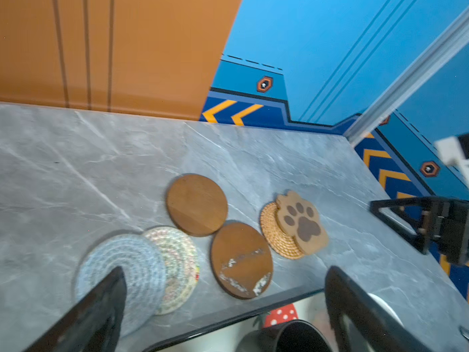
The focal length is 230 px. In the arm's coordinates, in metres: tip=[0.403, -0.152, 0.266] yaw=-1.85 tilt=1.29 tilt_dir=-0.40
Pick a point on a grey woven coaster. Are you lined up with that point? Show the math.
Grey woven coaster: pixel (139, 277)
Going straight down, the gripper lands: below the picture
Offset right in the picture ≈ -0.020 m
Offset up in the picture ≈ 0.071 m
Picture right, in the arm's axes = (cos(yaw), sin(yaw)) = (cos(-1.85), sin(-1.85)) = (-0.276, -0.961)
Picture up, in the arm's axes = (-sin(yaw), cos(yaw)) = (0.961, -0.276)
Move = offset right × picture right + offset up × picture up = -0.020 × (-0.276, -0.961) + 0.071 × (0.961, -0.276) = (0.074, 0.000) m
Target = tip + move = (0.403, -0.152) + (0.074, 0.000) = (0.477, -0.152) m
Distance to move = √(0.074² + 0.000²) = 0.074 m
Lined up (within 0.02 m)? 0.074 ≥ 0.02, so no
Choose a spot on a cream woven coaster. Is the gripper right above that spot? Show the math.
Cream woven coaster: pixel (180, 260)
Going straight down, the gripper lands: below the picture
Offset right in the picture ≈ 0.030 m
Offset up in the picture ≈ 0.101 m
Picture right, in the arm's axes = (cos(yaw), sin(yaw)) = (cos(-1.85), sin(-1.85)) = (-0.276, -0.961)
Picture up, in the arm's axes = (-sin(yaw), cos(yaw)) = (0.961, -0.276)
Move = offset right × picture right + offset up × picture up = 0.030 × (-0.276, -0.961) + 0.101 × (0.961, -0.276) = (0.089, -0.057) m
Target = tip + move = (0.403, -0.152) + (0.089, -0.057) = (0.492, -0.209) m
Distance to move = √(0.089² + (-0.057)²) = 0.106 m
Lined up (within 0.02 m)? 0.106 ≥ 0.02, so no
